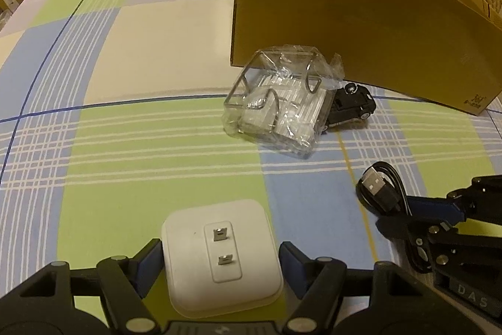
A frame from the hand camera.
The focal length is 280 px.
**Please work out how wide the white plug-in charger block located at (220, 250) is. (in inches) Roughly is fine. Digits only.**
2

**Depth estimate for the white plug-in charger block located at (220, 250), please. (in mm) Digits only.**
132

